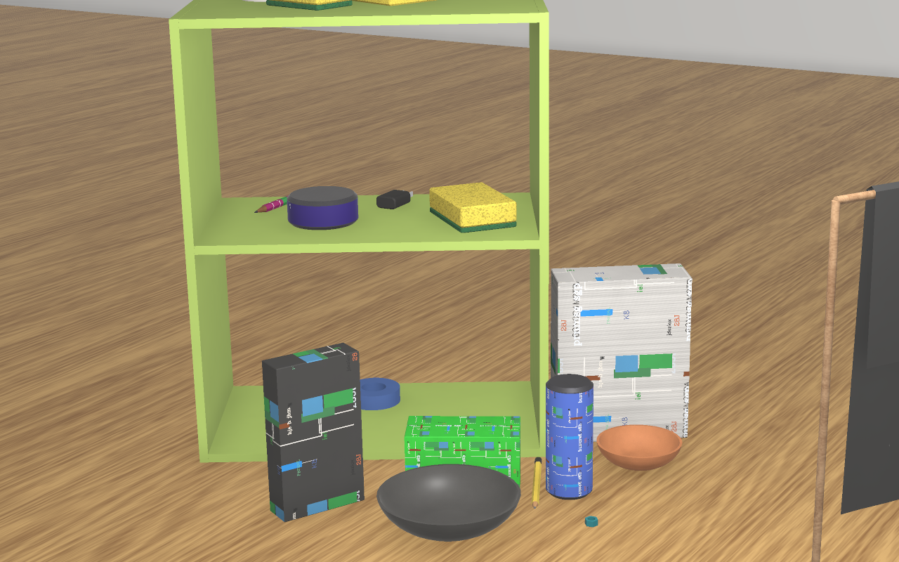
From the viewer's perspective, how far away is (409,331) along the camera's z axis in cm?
232.2

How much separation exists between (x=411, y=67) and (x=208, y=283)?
2805mm

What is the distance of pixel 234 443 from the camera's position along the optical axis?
190.2cm

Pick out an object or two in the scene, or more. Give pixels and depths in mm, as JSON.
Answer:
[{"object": "bowl", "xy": [449, 501], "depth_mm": 1742}, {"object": "box", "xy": [626, 341], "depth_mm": 1877}]

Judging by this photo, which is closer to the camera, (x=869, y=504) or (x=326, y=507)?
(x=869, y=504)

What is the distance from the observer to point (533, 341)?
1.98m

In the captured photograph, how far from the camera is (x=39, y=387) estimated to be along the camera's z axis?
2.13 meters

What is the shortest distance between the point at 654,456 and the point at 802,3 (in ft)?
9.47

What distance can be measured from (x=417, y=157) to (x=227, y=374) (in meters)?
1.49

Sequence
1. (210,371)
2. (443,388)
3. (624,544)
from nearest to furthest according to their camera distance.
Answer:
(624,544)
(210,371)
(443,388)

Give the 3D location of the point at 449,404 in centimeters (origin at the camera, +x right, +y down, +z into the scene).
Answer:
(0.0, 15.9, 201.3)

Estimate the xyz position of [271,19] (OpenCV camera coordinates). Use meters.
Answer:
(-0.196, -0.287, 1.720)

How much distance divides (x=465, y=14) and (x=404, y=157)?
1.75 meters

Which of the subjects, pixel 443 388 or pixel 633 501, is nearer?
pixel 633 501

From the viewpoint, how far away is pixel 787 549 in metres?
1.63

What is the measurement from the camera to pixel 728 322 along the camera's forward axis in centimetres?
233.9

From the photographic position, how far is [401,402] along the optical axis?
202.0cm

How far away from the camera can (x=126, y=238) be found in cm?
285.1
